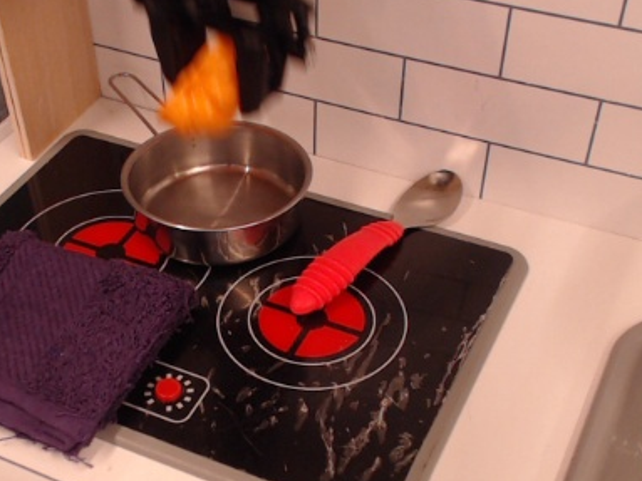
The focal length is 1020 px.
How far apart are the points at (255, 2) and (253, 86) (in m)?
0.04
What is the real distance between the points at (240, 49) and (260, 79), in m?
0.02
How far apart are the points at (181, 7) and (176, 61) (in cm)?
2.9
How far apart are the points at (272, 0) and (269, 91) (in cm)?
6.2
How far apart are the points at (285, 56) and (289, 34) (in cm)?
1.0
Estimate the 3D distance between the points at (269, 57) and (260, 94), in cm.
2.0
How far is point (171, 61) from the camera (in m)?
0.51
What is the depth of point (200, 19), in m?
0.49
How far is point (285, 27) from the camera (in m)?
0.48
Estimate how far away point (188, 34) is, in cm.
51.4
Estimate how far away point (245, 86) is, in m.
0.49
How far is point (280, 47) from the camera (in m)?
0.48
